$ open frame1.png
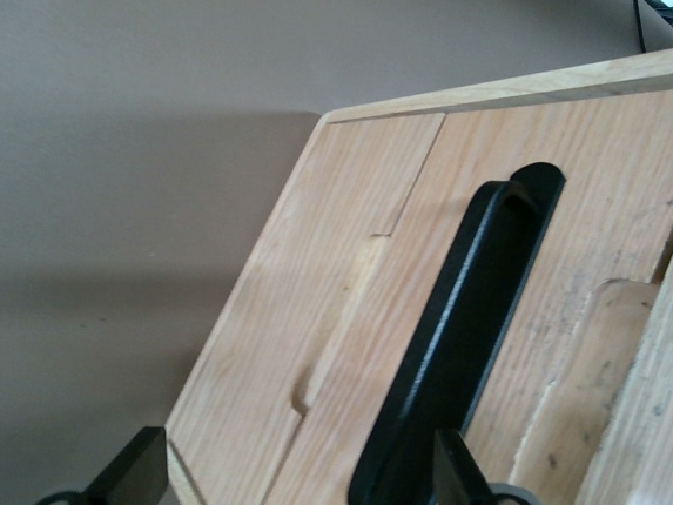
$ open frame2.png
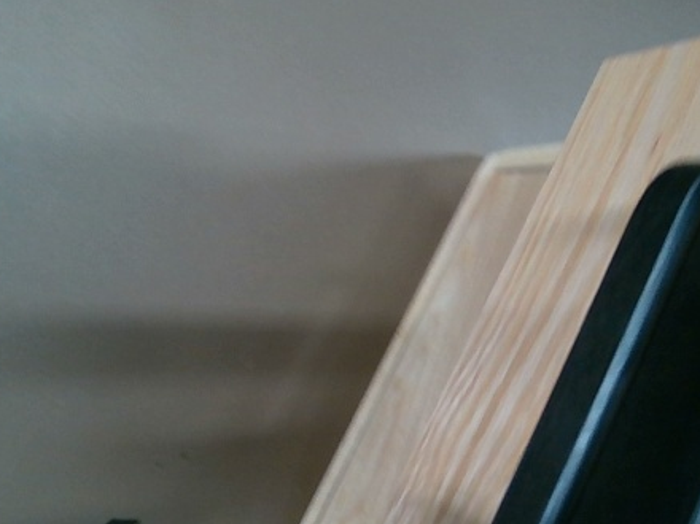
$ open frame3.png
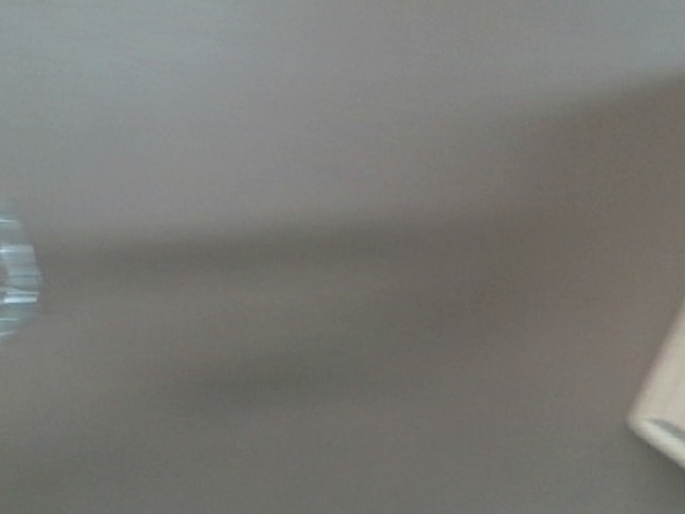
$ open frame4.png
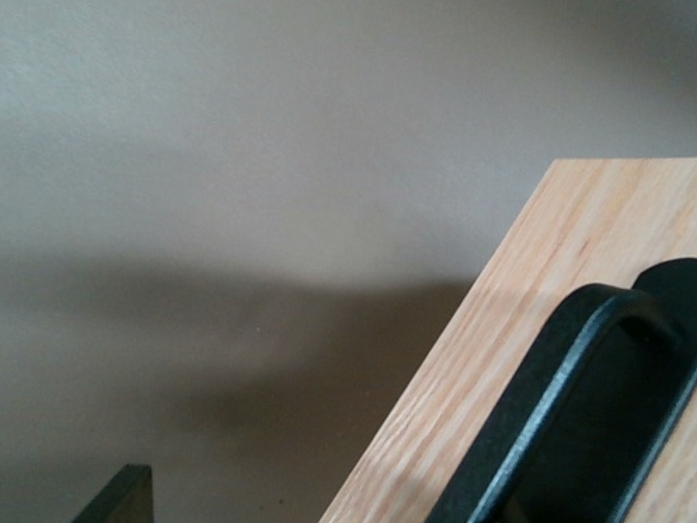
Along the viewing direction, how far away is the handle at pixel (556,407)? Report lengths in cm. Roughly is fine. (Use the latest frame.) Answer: 13
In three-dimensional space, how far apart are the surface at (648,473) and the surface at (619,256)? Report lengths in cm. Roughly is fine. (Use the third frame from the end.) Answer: 5
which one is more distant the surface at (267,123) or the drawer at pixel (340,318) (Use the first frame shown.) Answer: surface at (267,123)
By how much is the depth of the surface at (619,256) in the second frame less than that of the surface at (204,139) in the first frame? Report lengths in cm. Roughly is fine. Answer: 25
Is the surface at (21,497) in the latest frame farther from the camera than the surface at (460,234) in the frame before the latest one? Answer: No.
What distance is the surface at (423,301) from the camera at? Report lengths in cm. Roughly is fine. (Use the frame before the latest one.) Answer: 52
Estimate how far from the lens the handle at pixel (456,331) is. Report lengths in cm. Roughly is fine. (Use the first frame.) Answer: 19
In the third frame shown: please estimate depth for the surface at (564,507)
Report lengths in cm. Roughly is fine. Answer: 59
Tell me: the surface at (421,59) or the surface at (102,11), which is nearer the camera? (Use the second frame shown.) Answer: surface at (102,11)
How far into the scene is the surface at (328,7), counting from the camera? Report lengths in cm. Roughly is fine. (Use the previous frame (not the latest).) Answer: 45
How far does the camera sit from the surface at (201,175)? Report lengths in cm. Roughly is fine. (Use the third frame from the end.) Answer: 33
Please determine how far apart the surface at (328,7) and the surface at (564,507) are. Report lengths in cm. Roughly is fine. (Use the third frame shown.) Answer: 45
